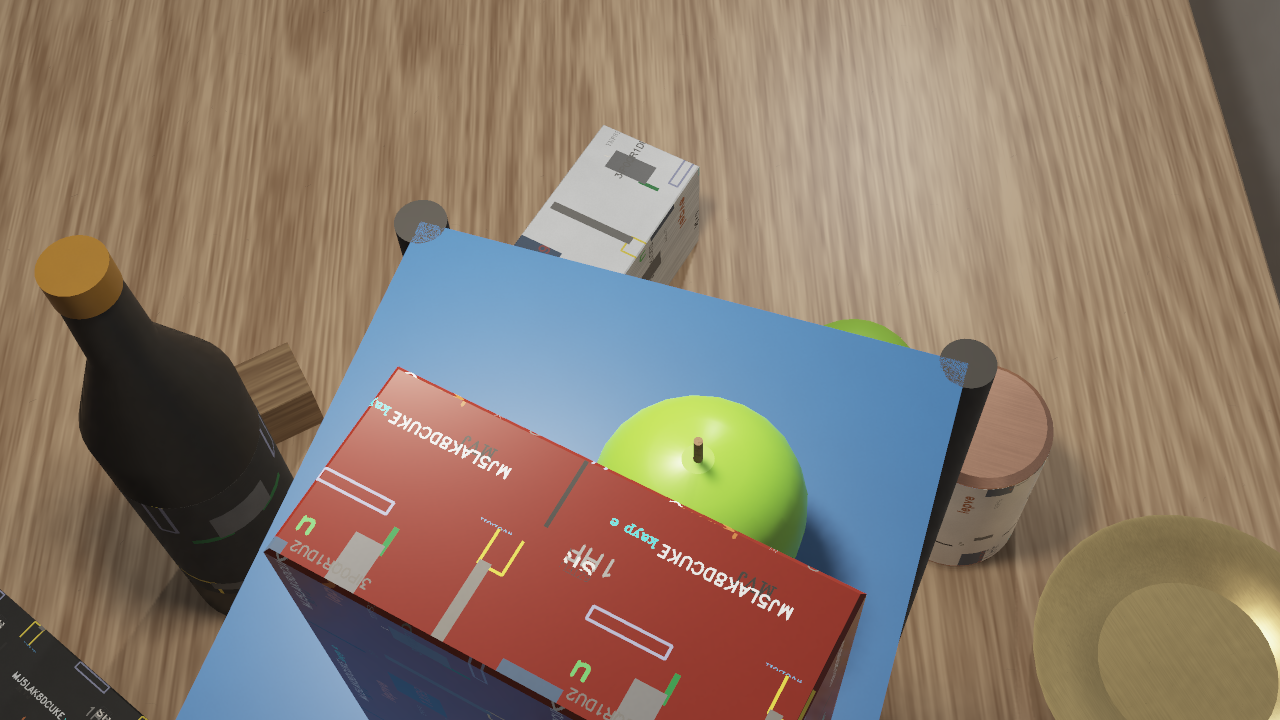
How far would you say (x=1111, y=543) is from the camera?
2.723 ft

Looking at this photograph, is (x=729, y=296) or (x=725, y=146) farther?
(x=725, y=146)

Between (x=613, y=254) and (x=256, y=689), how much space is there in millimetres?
479

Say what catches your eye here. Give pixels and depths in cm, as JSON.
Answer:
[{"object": "bottle", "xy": [168, 423], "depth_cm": 66.2}]

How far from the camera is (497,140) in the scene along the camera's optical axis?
100.5 cm

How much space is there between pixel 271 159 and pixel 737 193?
317 mm

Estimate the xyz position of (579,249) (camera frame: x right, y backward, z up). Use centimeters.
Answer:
(-3.5, -86.2, 6.5)

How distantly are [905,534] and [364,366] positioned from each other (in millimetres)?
176

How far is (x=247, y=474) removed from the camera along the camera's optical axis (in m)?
0.72

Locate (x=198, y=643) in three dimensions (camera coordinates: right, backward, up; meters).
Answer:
(-0.248, -0.829, -0.159)

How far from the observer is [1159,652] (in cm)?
80.7

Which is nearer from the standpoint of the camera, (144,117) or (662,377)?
(662,377)

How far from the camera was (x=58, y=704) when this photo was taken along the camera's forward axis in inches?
29.28

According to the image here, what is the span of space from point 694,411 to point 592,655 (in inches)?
7.03

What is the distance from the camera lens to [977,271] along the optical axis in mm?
941

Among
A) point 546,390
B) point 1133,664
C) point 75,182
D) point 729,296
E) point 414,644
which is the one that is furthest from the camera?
point 75,182

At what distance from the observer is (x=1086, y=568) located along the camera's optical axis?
2.702 ft

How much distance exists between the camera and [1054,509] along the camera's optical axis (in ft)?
2.81
